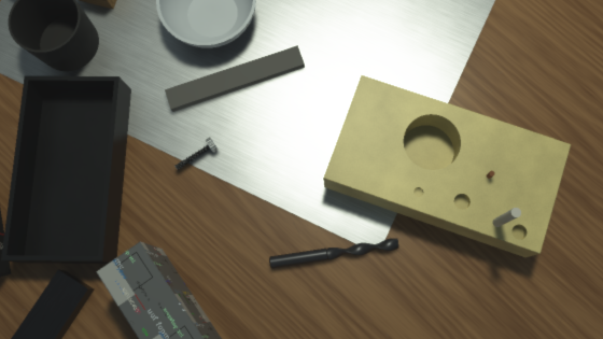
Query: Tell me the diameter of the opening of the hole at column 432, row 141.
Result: 2.0in
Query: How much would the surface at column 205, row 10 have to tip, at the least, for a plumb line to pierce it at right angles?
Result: 0 degrees
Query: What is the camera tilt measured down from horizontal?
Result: 78 degrees
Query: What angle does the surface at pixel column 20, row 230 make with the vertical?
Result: 0 degrees
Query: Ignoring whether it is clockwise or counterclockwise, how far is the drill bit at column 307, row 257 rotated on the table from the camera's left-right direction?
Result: 8 degrees
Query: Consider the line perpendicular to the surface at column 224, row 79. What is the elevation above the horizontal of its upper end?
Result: 90 degrees
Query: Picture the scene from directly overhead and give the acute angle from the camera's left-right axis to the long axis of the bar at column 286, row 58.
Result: 19 degrees
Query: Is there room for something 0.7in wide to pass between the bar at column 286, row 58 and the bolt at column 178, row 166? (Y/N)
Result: Y
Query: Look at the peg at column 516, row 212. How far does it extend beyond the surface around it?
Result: 2.4in
